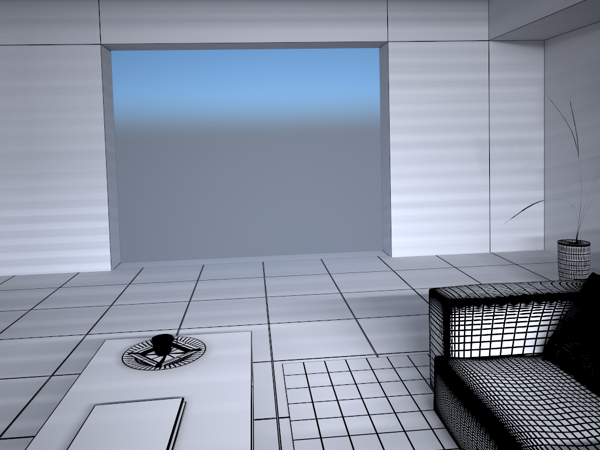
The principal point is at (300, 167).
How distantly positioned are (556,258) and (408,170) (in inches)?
66.5

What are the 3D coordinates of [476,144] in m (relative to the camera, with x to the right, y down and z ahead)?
(1.84, -0.24, 5.40)

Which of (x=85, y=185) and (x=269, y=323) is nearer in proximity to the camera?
(x=269, y=323)

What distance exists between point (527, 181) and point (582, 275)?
1885mm

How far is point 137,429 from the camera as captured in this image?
153cm

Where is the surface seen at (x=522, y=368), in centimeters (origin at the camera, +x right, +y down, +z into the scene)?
(91, 82, 211)

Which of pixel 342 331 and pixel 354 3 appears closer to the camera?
pixel 342 331

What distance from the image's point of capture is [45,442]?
4.97 ft

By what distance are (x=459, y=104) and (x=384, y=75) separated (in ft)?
2.74

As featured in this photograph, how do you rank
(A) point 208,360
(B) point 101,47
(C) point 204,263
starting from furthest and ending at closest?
(C) point 204,263 → (B) point 101,47 → (A) point 208,360

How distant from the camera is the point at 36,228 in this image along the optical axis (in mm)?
5030

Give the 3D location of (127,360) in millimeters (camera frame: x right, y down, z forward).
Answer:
(-675, 753, 2021)

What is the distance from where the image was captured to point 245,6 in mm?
5105

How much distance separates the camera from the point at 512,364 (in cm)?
215

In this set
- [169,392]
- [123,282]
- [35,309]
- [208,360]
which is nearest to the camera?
[169,392]

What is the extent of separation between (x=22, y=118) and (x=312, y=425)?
4.15 metres

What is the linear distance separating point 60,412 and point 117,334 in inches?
71.3

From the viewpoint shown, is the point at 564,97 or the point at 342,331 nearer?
the point at 342,331

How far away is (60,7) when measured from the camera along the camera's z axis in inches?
195

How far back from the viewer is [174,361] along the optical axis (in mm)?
2034

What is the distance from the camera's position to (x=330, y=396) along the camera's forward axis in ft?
8.25

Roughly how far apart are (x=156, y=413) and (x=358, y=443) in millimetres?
930

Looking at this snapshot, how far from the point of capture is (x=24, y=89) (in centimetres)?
495
